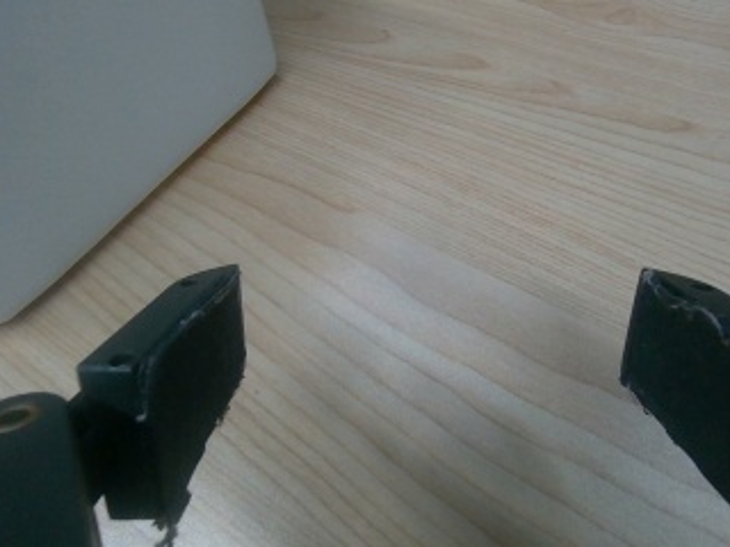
| pixel (174,185) camera distance | 196mm |
| the box at (74,126) range from camera | 152mm |
| distance from camera to pixel (197,267) | 172mm |
| real distance pixel (678,46) to pixel (165,71) | 203mm |
| pixel (165,71) depth from viewpoint | 170mm |
| distance camera to pixel (655,83) | 192mm |
| depth at pixel (354,176) | 185mm |
| how much farther pixel (678,46) is than pixel (44,71) | 63mm |
